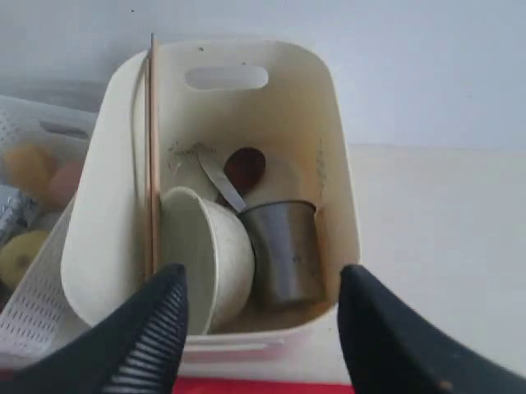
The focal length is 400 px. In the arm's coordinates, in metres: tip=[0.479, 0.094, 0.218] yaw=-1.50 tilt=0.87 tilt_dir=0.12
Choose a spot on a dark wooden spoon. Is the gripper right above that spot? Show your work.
Dark wooden spoon: at (245, 168)
Where the gripper would land: (272, 346)
Error right in the picture ≈ -0.028 m
Error up in the picture ≈ 0.183 m
Picture right, in the arm's axes = (cos(yaw), sin(yaw)) = (cos(-1.50), sin(-1.50)) = (0.071, -0.997)
Picture up, in the arm's axes = (-sin(yaw), cos(yaw)) = (0.997, 0.071)
Move = error right × picture right + error up × picture up = -0.028 × (0.071, -0.997) + 0.183 × (0.997, 0.071) = (0.180, 0.041) m
New position = tip + move = (0.479, 0.094) + (0.180, 0.041) = (0.659, 0.135) m
Distance to move = √(0.180² + 0.041²) = 0.185 m
Lined up (within 0.02 m)? 0.185 ≥ 0.02, so no
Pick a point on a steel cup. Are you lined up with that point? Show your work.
Steel cup: at (286, 249)
Where the gripper would land: (272, 346)
Error right in the picture ≈ 0.011 m
Error up in the picture ≈ 0.079 m
Picture right, in the arm's axes = (cos(yaw), sin(yaw)) = (cos(-1.50), sin(-1.50)) = (0.071, -0.997)
Picture up, in the arm's axes = (-sin(yaw), cos(yaw)) = (0.997, 0.071)
Move = error right × picture right + error up × picture up = 0.011 × (0.071, -0.997) + 0.079 × (0.997, 0.071) = (0.080, -0.005) m
New position = tip + move = (0.479, 0.094) + (0.080, -0.005) = (0.559, 0.089) m
Distance to move = √(0.080² + (-0.005)²) = 0.080 m
Lined up (within 0.02 m)? 0.080 ≥ 0.02, so no
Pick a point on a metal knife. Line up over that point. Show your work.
Metal knife: at (219, 185)
Where the gripper would land: (272, 346)
Error right in the picture ≈ -0.056 m
Error up in the picture ≈ 0.174 m
Picture right, in the arm's axes = (cos(yaw), sin(yaw)) = (cos(-1.50), sin(-1.50)) = (0.071, -0.997)
Picture up, in the arm's axes = (-sin(yaw), cos(yaw)) = (0.997, 0.071)
Move = error right × picture right + error up × picture up = -0.056 × (0.071, -0.997) + 0.174 × (0.997, 0.071) = (0.170, 0.068) m
New position = tip + move = (0.479, 0.094) + (0.170, 0.068) = (0.649, 0.162) m
Distance to move = √(0.170² + 0.068²) = 0.183 m
Lined up before the move (within 0.02 m)? 0.183 ≥ 0.02, so no
